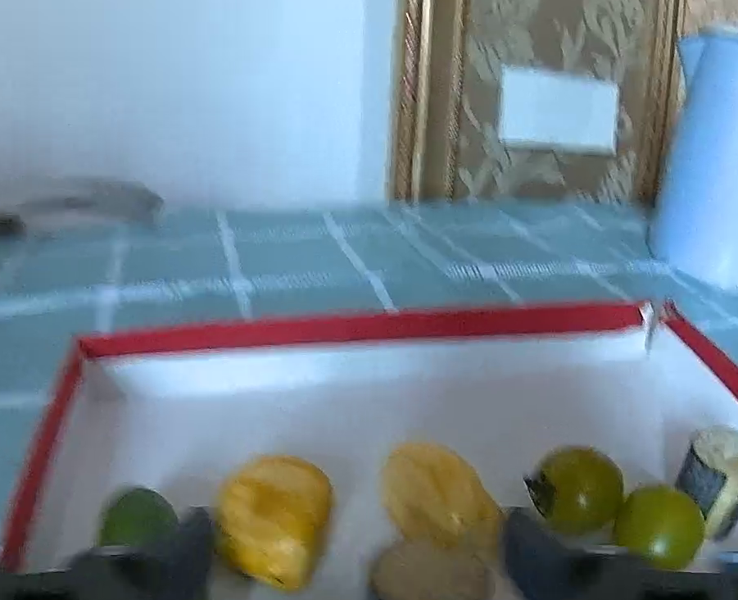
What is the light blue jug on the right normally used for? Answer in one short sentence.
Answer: It is normally used for holding and pouring liquids.
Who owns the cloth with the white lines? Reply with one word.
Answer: Unknown
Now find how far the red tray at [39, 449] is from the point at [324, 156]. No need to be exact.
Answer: about 59 centimeters
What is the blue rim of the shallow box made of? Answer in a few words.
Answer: The rim is red, not blue.
